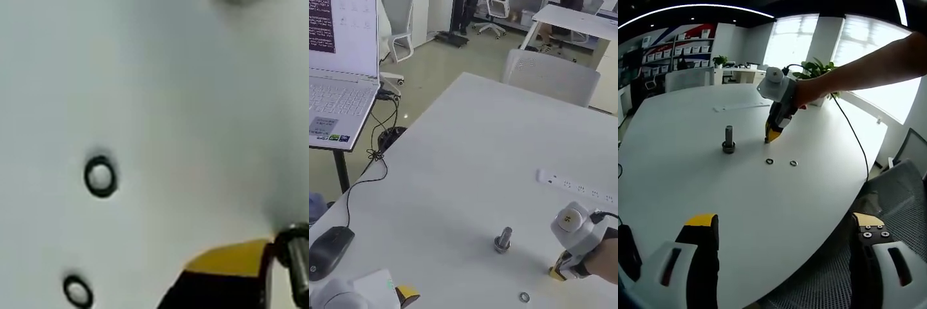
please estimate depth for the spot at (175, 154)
Roughly 0.149 m.
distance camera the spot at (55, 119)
Approximately 0.173 m.
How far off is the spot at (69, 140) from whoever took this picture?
It's 0.169 m away.
